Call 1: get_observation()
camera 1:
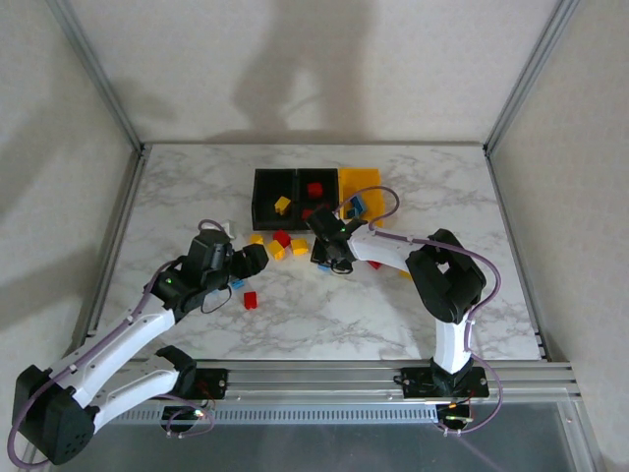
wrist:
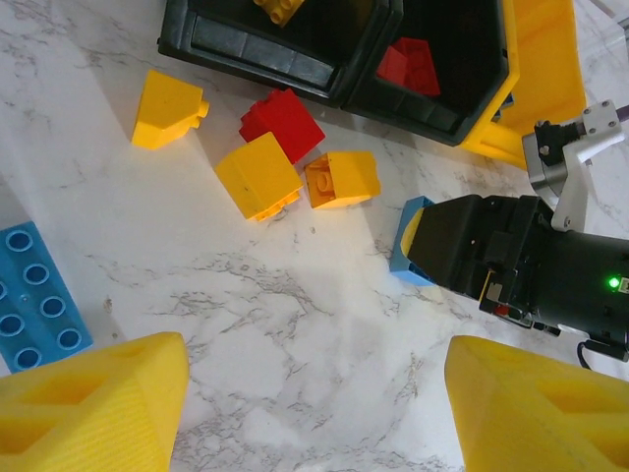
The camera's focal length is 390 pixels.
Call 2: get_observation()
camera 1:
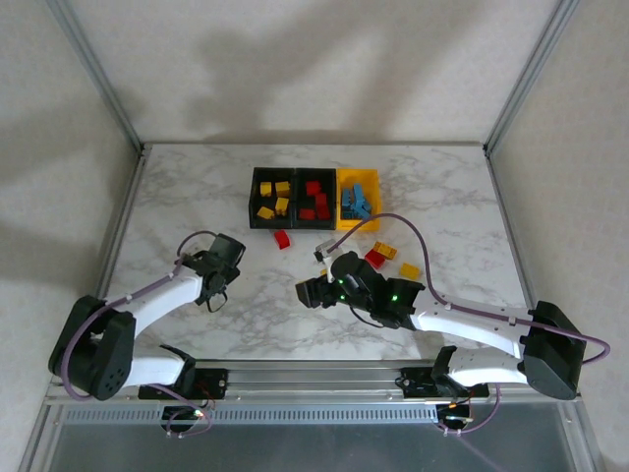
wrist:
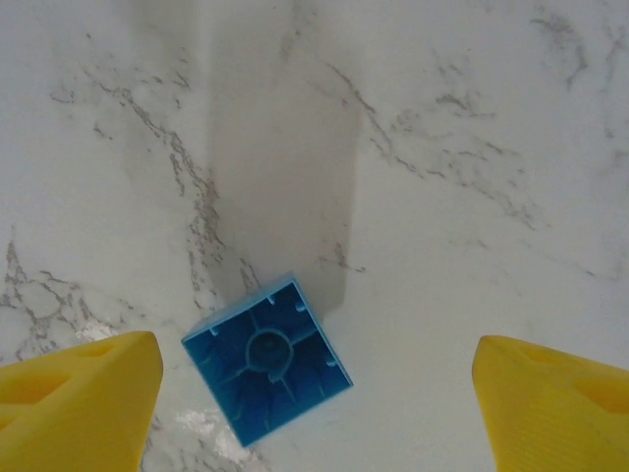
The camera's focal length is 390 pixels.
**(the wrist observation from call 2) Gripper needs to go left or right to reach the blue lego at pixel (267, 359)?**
To reach the blue lego at pixel (267, 359), the hand has to go left.

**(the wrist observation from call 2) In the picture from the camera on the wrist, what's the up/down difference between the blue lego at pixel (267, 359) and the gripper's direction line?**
In the eye-in-hand camera, the up/down gap between the gripper's aim and the blue lego at pixel (267, 359) is 0.3 inches down.

